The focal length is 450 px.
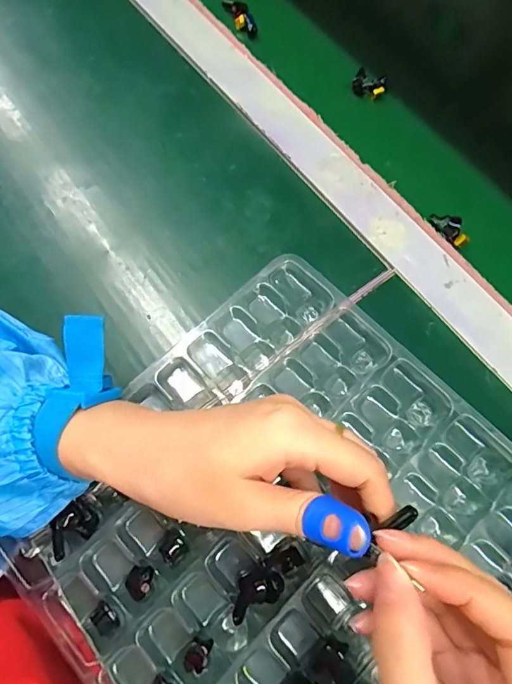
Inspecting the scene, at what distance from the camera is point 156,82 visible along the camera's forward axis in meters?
0.39

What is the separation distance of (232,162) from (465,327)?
21.8 centimetres

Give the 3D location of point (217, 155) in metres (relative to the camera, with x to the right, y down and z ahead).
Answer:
(-0.032, -0.150, 0.363)

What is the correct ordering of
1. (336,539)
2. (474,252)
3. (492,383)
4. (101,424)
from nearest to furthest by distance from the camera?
1. (336,539)
2. (101,424)
3. (492,383)
4. (474,252)

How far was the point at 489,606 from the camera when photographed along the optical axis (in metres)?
0.15

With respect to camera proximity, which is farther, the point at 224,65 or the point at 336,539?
the point at 224,65

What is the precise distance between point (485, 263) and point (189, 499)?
37.4 centimetres

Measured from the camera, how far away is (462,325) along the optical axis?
0.32m

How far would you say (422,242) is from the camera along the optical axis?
1.115ft

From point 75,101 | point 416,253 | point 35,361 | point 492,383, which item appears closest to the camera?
point 35,361

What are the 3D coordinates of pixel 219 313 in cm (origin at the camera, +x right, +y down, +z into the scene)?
(-2.4, -1.9, 29.2)

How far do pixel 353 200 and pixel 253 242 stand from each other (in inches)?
3.42

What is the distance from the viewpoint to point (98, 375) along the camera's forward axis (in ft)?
0.75

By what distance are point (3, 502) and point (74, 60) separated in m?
0.37

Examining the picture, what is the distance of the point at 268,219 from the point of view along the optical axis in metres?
0.34

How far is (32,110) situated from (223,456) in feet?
1.16

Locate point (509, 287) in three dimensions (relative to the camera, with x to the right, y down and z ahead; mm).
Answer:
(240, -51, 425)

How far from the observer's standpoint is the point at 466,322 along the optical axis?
1.054 feet

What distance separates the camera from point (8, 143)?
0.36 metres

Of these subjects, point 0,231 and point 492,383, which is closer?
point 492,383

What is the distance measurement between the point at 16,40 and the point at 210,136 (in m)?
0.20

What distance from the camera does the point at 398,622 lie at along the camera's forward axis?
0.504 feet

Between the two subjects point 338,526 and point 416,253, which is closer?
point 338,526
